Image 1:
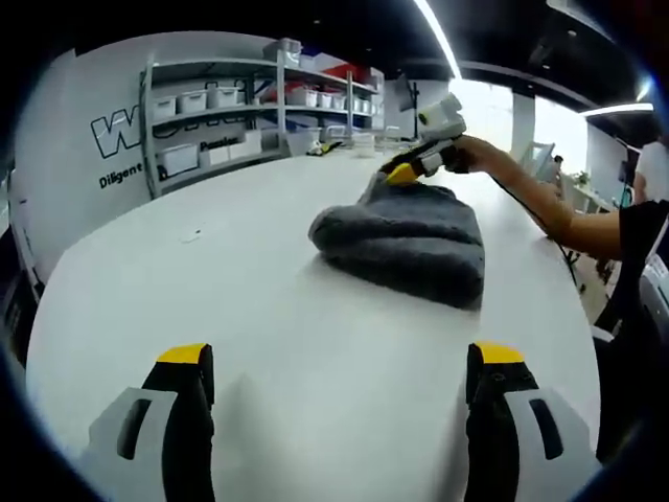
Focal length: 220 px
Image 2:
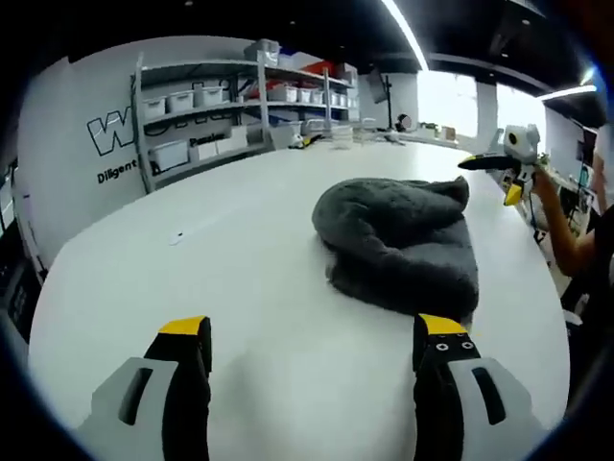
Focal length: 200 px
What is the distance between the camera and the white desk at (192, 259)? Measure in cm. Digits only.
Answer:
24.6
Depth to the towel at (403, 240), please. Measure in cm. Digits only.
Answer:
17.8
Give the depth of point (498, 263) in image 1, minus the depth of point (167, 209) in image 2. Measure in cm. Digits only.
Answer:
-20.6
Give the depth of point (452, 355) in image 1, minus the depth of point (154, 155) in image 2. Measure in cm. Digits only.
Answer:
-139.3
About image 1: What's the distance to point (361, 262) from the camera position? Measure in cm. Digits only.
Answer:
24.9
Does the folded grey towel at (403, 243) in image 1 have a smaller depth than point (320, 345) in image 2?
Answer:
No.
